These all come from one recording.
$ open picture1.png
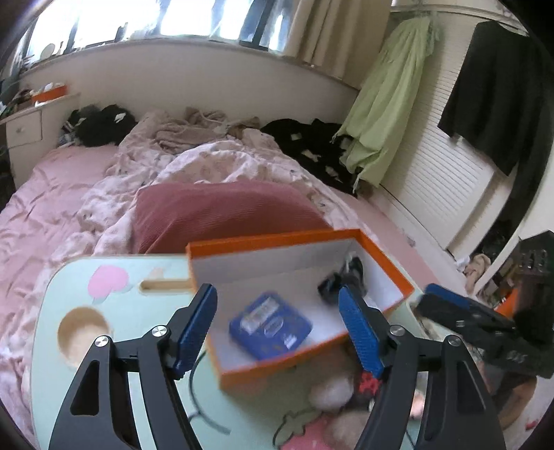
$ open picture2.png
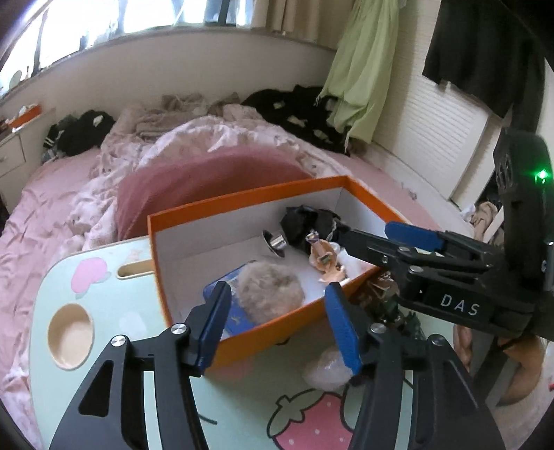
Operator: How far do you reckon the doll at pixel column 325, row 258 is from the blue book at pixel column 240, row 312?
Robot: That's roughly 11 centimeters.
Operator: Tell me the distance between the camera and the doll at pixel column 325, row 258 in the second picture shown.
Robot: About 22 centimeters from the camera.
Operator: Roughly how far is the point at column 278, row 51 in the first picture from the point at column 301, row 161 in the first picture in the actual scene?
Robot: It's about 68 centimeters.
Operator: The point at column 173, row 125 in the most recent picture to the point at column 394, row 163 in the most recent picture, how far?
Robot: About 106 centimeters apart.
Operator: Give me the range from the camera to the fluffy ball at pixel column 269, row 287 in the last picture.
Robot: Roughly 15 centimeters from the viewpoint.
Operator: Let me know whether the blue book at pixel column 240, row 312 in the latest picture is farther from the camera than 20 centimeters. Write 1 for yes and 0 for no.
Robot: 0
